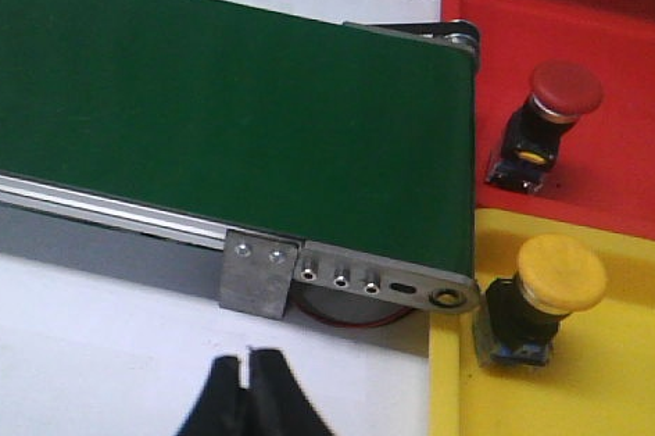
> Quick check: is the red button more than 8 cm wide?
1: Yes 2: No
2
> For horizontal centring in the photo, must the red button travel left or right?
1: left 2: right
1
> Picture-wise, does getting the red tray at x=540, y=6 to the red button require moving it down or up?
1: down 2: up
1
